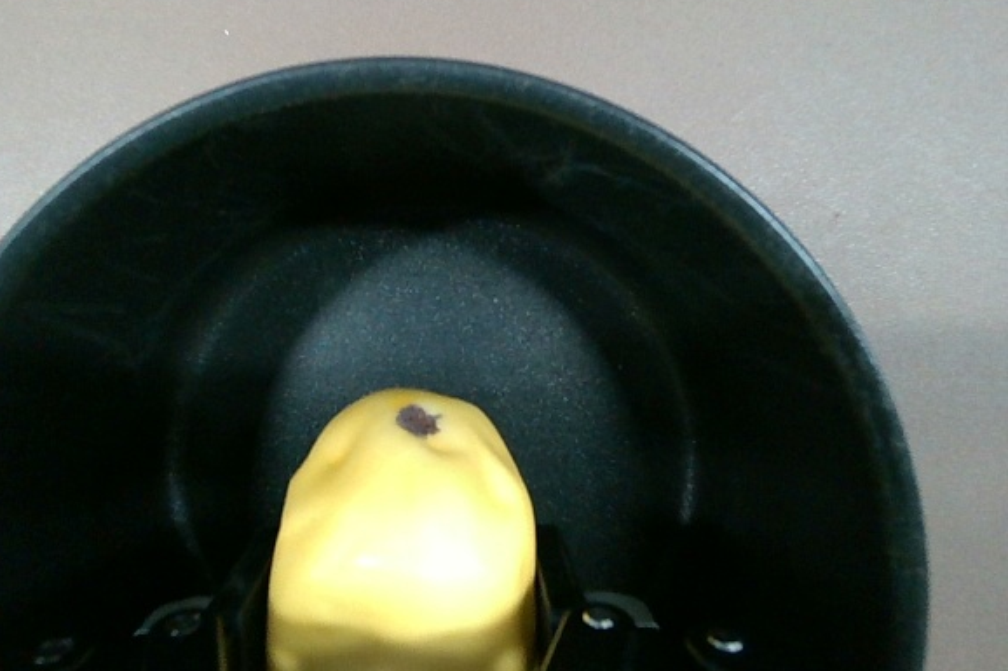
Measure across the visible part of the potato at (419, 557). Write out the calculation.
True size ~ 5.1 cm
Endpoints: (272, 557), (536, 557)
Size in the image = 536 - 272 = 264 px
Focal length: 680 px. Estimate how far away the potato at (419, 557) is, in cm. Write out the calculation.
Depth = focal length * true size / size in the image = 680 * 5.1 / 264 = 13.1 cm
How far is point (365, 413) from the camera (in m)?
0.14
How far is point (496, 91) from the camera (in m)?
0.11
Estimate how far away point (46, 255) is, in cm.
11.6
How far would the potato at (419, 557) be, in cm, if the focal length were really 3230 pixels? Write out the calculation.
Depth = focal length * true size / size in the image = 3230 * 5.1 / 264 = 62.4 cm
